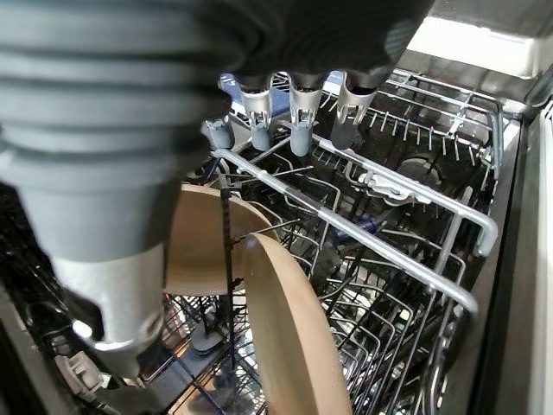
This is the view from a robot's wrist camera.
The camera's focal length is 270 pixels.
Question: I wonder if the point at (492, 379) is further away from the camera than the point at (270, 59).
Answer: yes

Question: For this image, is the point at (500, 389) less than 0.08 metres away from the camera?
Answer: no

Question: does the point at (41, 186) sit further than 0.03 metres away from the lens
Answer: yes

Question: I'm trying to tell which is farther from the camera, the point at (343, 47) or the point at (95, 171).
Answer: The point at (343, 47).

Question: Can you tell if the point at (89, 253) is more than 0.03 metres away from the camera?
Answer: yes

Question: The point at (492, 379) and the point at (343, 47): distance?
Answer: Close to 0.165 metres.

